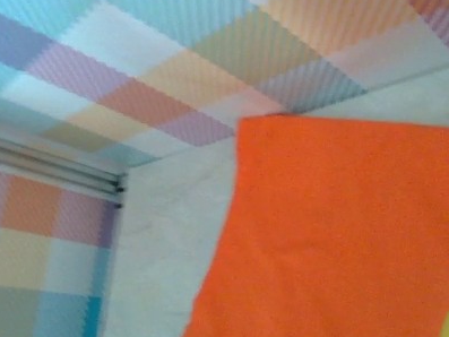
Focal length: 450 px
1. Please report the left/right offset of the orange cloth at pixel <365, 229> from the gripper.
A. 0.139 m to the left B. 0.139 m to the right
B
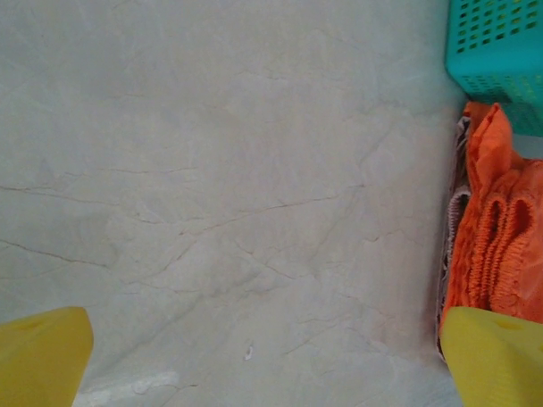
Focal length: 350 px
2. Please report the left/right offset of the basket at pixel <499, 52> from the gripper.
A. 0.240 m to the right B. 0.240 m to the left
A
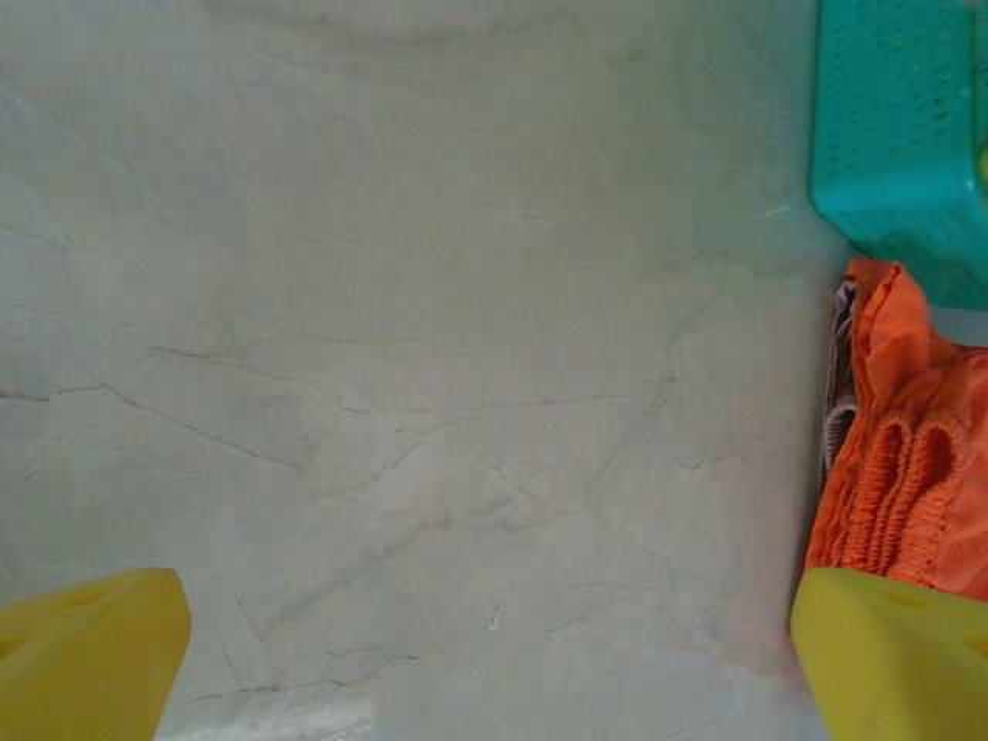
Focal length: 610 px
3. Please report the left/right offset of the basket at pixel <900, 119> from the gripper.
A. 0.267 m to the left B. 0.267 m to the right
B
